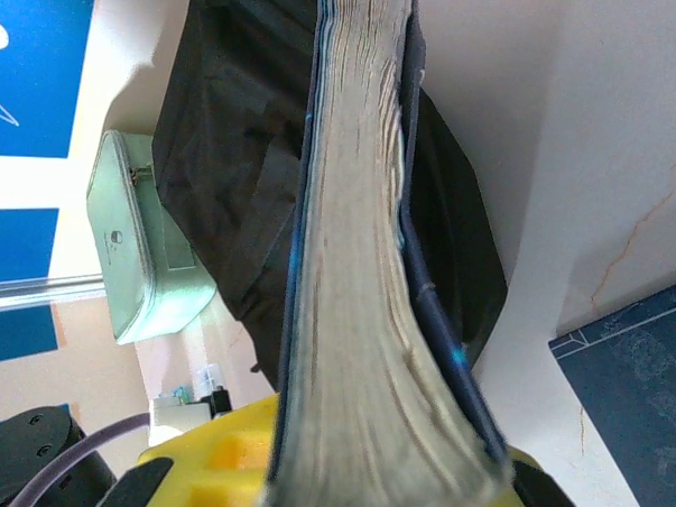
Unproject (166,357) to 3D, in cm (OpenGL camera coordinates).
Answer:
(-29.4, -17.8, -74.8)

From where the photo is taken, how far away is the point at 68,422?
23.2cm

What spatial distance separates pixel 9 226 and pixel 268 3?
2.079 ft

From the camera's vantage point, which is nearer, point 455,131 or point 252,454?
point 252,454

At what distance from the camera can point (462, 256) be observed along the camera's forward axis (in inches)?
10.32

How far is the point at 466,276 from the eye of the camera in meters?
0.26

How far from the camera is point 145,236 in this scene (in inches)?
20.37

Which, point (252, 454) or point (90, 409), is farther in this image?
point (90, 409)

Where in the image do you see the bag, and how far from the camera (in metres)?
[232, 150], 0.359 metres

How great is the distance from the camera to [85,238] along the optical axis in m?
0.81

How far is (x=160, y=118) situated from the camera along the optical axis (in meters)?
0.48

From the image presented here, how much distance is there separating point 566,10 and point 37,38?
0.51 m

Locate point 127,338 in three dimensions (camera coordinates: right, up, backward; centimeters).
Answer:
(-29.8, -12.0, -61.5)

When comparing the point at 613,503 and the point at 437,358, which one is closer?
the point at 437,358

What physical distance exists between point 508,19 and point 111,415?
913mm

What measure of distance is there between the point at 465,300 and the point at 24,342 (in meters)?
0.89

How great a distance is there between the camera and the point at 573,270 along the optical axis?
0.24 metres

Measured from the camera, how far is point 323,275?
6.2cm
